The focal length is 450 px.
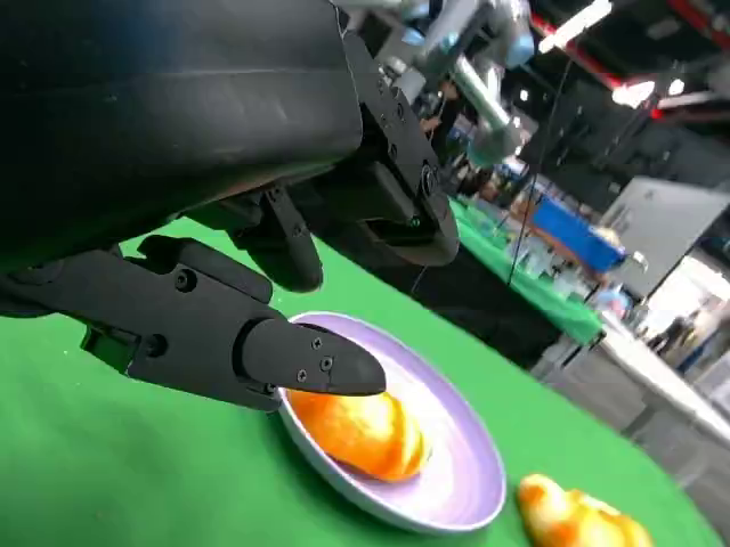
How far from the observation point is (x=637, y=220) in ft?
4.894

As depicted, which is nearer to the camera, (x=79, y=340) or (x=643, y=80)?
(x=79, y=340)

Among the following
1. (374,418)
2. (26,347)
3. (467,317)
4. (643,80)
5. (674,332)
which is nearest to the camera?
(26,347)

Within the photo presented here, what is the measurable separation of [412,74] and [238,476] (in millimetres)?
1572

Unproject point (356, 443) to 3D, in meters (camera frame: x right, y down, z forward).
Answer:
(-0.009, 0.099, 0.263)

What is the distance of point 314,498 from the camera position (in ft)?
0.787

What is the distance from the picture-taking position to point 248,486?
8.72 inches

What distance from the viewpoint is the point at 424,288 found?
3.524 feet

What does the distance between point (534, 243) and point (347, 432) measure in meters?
0.978

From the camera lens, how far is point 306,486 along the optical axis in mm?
244

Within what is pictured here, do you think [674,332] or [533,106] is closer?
[674,332]

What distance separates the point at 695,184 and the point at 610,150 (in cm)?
40.7

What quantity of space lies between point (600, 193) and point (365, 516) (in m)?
2.405

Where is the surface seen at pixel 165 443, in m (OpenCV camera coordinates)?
(-0.099, 0.082, 0.215)

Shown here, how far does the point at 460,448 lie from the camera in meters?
0.362

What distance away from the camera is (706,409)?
1355 mm

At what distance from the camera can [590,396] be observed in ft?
10.231

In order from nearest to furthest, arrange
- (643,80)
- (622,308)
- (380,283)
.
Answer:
(380,283), (622,308), (643,80)

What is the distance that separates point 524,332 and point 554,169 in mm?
1633

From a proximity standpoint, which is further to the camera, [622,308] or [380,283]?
[622,308]

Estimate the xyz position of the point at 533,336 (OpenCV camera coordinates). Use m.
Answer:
(0.392, 0.150, 1.087)

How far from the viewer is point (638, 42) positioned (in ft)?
17.684

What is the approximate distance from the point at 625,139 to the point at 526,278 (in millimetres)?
1620
